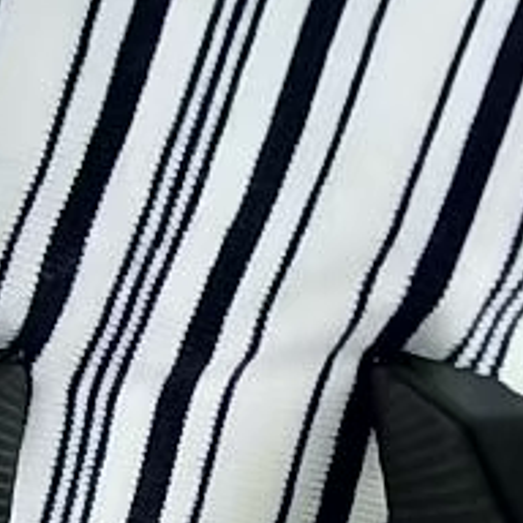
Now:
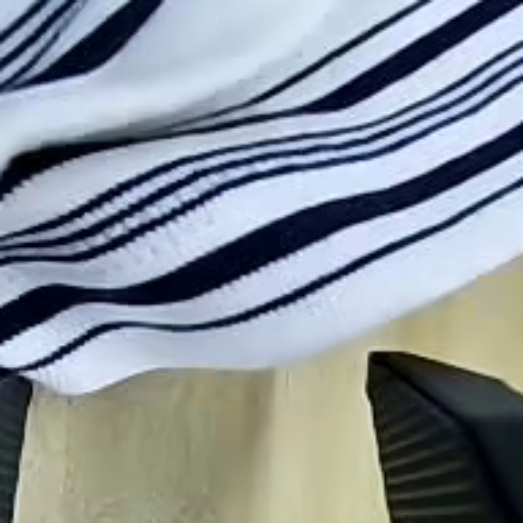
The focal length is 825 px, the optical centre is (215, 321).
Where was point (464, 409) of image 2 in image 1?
on the gripper
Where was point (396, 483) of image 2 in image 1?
on the gripper
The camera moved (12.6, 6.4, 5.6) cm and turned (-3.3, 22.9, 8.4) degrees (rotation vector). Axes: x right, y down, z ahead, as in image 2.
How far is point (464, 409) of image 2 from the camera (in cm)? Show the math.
Match in image 1: it moves with the camera, so can't triangulate
Estimated depth ≈ 7.5 cm
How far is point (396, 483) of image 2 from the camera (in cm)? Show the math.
Match in image 1: it moves with the camera, so can't triangulate
Estimated depth ≈ 9.7 cm
